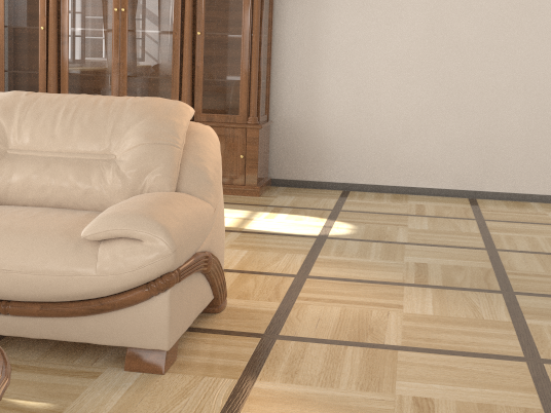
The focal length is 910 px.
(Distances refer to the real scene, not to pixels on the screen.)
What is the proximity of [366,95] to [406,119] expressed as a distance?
378 millimetres

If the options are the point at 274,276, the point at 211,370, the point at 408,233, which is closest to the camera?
the point at 211,370

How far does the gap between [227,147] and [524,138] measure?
234 cm

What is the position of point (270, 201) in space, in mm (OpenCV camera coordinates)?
(-35, -35, 6773)

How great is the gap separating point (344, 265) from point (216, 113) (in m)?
2.52

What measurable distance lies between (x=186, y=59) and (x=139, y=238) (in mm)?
4058

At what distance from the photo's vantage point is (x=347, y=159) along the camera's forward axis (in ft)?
24.5

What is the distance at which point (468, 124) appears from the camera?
7.27 meters

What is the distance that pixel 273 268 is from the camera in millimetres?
4712

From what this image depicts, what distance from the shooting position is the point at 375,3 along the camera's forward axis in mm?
7220

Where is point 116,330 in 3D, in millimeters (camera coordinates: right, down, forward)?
(-548, 427, 3145)

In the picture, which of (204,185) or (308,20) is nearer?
(204,185)

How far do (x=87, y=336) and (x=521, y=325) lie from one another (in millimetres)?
1845

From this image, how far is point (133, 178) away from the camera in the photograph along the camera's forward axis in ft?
11.7

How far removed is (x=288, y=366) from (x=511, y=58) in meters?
4.60

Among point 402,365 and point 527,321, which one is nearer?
point 402,365

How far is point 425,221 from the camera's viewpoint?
623 centimetres

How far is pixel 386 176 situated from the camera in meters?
7.43

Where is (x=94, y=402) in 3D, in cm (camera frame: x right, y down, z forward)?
(-57, 61, 287)

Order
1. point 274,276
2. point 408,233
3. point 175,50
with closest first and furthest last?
point 274,276, point 408,233, point 175,50

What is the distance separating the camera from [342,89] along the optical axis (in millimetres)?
7369

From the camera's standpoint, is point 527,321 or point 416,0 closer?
point 527,321

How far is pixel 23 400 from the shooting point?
286 centimetres
